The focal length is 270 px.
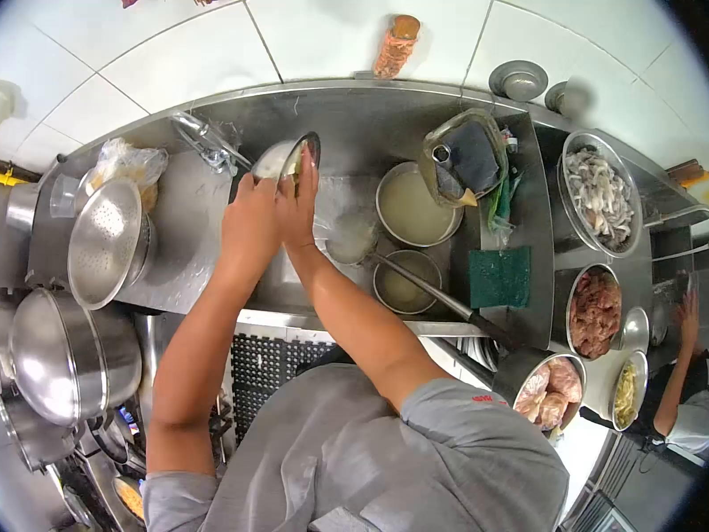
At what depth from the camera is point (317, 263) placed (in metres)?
0.373

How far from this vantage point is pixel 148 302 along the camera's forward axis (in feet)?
1.605

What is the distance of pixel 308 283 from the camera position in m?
0.379

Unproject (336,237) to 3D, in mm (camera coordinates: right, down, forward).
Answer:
(-42, -69, 648)

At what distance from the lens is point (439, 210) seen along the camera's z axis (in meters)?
0.591

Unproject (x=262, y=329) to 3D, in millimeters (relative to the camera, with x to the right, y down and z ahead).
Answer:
(-472, 328, 1321)

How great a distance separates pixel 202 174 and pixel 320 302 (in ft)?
1.365

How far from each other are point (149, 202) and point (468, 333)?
73.4 cm

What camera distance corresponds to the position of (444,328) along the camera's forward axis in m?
0.461

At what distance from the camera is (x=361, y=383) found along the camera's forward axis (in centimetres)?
34.6

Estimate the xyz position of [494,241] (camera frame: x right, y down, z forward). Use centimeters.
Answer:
(25.8, -4.5, 45.5)

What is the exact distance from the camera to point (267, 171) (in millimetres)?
339

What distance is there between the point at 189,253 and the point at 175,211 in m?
0.115

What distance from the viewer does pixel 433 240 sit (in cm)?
61.5

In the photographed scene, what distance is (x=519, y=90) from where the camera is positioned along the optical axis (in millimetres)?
315
